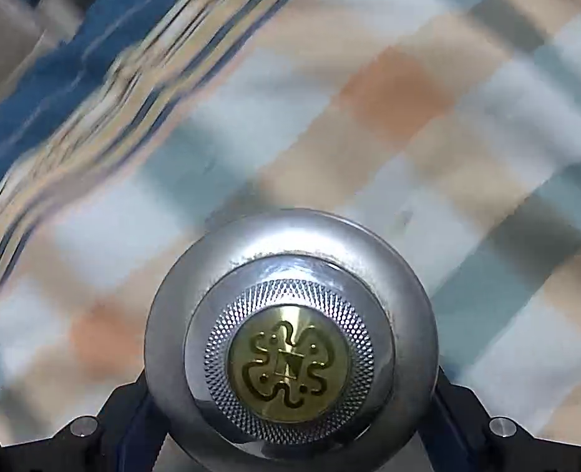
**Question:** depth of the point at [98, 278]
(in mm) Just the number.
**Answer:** 139

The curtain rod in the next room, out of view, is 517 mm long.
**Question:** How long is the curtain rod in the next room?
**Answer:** The curtain rod is 517 mm long.

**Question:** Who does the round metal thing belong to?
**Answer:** Can't tell from the photo.

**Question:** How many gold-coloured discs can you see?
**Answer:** There is one gold-coloured disc.

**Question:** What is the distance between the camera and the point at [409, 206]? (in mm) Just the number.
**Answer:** 128

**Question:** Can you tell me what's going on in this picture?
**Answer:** A round silver object with a gold emblem in its centre is seen up close near dark gripper parts, above a blurry checked cloth.

